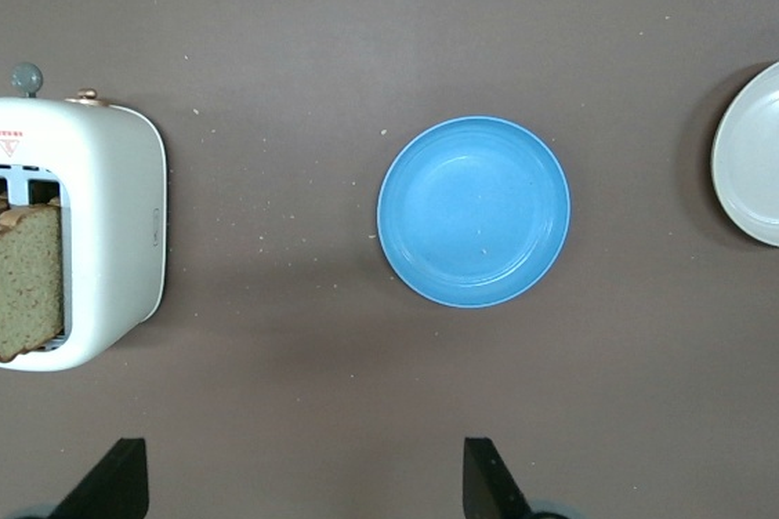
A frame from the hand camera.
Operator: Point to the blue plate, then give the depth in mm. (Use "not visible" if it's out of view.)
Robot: (474, 213), 567 mm
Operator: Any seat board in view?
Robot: no
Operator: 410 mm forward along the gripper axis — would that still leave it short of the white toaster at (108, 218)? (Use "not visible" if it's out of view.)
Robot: no
